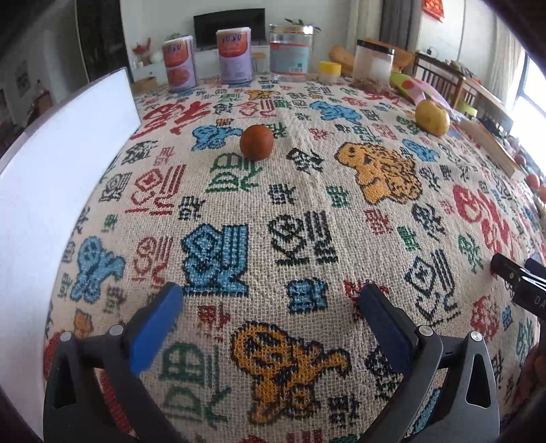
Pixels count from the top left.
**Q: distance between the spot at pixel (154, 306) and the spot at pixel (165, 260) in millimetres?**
Roughly 49 mm.

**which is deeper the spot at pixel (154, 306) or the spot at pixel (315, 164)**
The spot at pixel (315, 164).

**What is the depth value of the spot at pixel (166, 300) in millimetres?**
Roughly 87 mm.

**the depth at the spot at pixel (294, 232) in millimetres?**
Roughly 137 mm.

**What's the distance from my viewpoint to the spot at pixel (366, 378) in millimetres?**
Roughly 81 mm.

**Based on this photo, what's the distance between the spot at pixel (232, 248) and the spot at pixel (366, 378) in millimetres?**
Roughly 111 mm.

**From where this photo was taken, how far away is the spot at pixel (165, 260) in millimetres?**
Roughly 124 mm.

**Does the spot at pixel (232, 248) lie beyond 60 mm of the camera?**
Yes.

